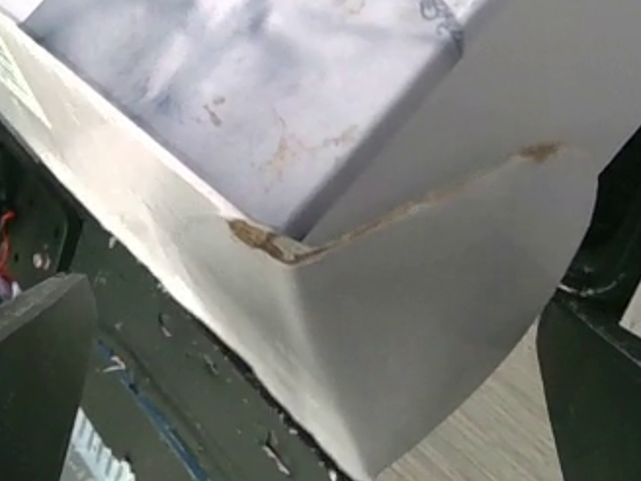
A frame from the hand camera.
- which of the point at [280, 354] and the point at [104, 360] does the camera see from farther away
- the point at [104, 360]
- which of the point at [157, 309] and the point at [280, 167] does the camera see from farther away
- the point at [157, 309]
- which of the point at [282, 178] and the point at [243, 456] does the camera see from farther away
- the point at [243, 456]
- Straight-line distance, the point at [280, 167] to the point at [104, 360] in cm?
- 38.4 centimetres
